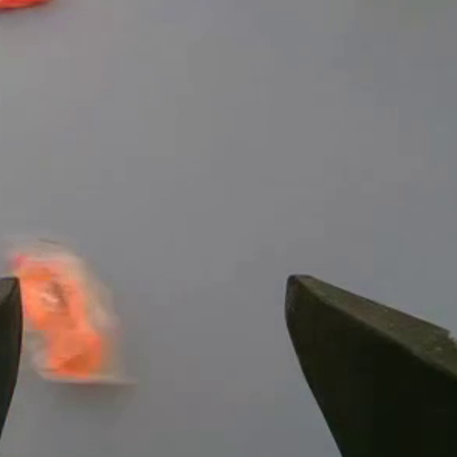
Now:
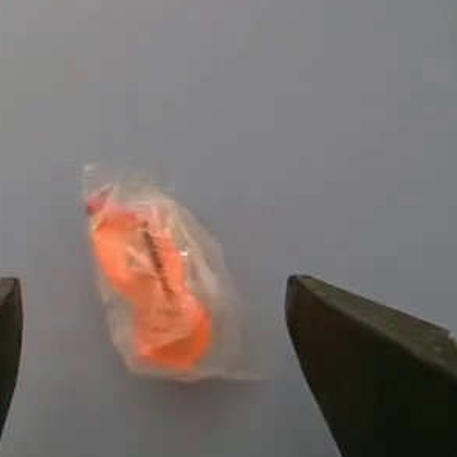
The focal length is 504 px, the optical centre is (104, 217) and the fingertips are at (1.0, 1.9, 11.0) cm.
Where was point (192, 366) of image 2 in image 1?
[89, 375]
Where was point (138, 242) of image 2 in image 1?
[49, 288]
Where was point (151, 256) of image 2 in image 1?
[58, 298]
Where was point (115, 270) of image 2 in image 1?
[32, 309]
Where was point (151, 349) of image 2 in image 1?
[59, 363]
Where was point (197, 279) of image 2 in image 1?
[92, 314]
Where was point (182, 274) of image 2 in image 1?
[81, 311]
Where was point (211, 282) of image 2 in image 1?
[103, 317]
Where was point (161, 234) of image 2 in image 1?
[67, 282]
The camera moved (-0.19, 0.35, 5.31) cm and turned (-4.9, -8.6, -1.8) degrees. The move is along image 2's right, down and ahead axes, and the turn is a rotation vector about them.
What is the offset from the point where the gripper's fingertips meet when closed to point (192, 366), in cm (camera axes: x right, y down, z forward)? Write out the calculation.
Same point in image 1: (89, 375)
Lens distortion: small
Corrected for the turn = (89, 375) rotated by (4.9, 8.6, 1.8) degrees = (160, 330)
Parallax in y = 330 − 366 = -36 px
Pixels from centre = 330 − 217 = 113 px
Depth = (focal length × move down − pixels from centre × move ahead) ÷ parallax = (504 × 0.35 − 113 × 5.31) ÷ (-36) = (176.4 − 600.03) ÷ (-36) = -423.63 ÷ (-36) = 11.8 cm
Right of the camera = (x − centre x) × depth ÷ focal length = (192 − 104) × 11.8 ÷ 504 = 2.1 cm
Down from the camera = (y − centre y) × depth ÷ focal length = (366 − 217) × 11.8 ÷ 504 = 3.5 cm
From the fingertips = (right, down, depth) − fingertips = (2.1, 3.5, 11.8) − (1.0, 1.9, 11.0) = (1.1, 1.6, 0.8) cm
Is that point where the fingertips would close? maybe
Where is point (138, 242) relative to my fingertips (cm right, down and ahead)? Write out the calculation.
Same point in image 1: (49, 288)
Lens distortion: small, but the shift is too small to rely on once the turn is undone
Depth ≈ 13.3 cm
Right of the camera = (x − centre x) × depth ÷ focal length = (138 − 104) × 13.3 ÷ 504 = 0.9 cm
Down from the camera = (y − centre y) × depth ÷ focal length = (242 − 217) × 13.3 ÷ 504 = 0.7 cm
From the fingertips = (right, down, depth) − fingertips = (0.9, 0.7, 13.3) − (1.0, 1.9, 11.0) = (-0.1, -1.2, 2.3) cm
Is that point where the fingertips would close? no
